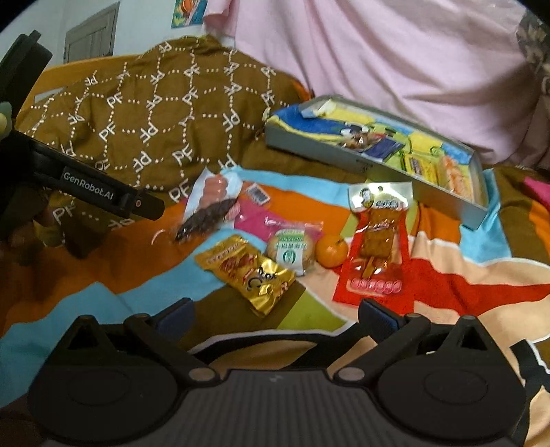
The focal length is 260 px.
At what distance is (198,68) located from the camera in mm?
398

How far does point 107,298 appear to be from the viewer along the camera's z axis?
0.543 feet

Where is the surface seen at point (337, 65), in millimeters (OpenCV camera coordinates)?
(134, -386, 461)

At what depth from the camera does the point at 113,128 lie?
0.330m

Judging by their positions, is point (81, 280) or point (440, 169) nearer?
point (81, 280)

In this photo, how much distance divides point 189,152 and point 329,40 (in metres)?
0.412

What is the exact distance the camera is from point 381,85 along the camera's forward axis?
43.9 centimetres

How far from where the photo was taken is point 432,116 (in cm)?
41.5

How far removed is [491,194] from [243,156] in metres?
0.400

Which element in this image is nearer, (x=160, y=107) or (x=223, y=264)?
(x=223, y=264)

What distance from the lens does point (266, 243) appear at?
28.5 centimetres

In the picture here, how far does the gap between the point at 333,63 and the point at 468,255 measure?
0.479 meters

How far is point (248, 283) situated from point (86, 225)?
7.64 inches

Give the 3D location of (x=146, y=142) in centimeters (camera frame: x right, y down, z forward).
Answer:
(-21.1, -15.5, 35.2)

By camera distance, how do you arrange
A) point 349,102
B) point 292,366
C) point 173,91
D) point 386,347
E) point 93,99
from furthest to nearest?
point 349,102 → point 173,91 → point 93,99 → point 292,366 → point 386,347

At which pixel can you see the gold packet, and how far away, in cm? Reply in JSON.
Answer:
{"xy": [248, 272], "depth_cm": 23.8}

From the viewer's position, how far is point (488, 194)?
28.3cm

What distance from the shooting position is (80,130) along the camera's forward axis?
0.275 metres
